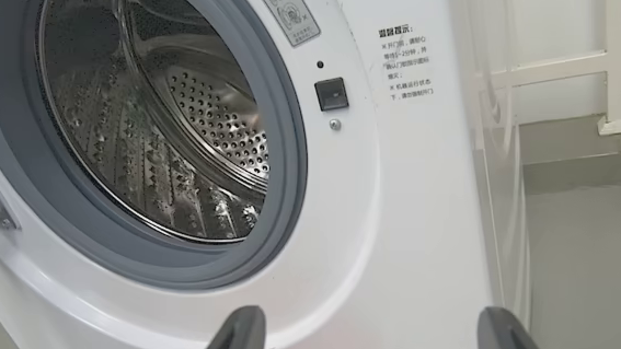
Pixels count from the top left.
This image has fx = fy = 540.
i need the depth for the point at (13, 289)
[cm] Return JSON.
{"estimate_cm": 57.3}
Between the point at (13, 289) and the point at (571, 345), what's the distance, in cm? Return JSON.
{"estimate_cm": 65.5}
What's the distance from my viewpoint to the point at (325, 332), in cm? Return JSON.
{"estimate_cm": 44.6}
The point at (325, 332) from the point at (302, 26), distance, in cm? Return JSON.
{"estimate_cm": 24.5}
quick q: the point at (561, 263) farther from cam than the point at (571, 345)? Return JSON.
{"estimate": true}
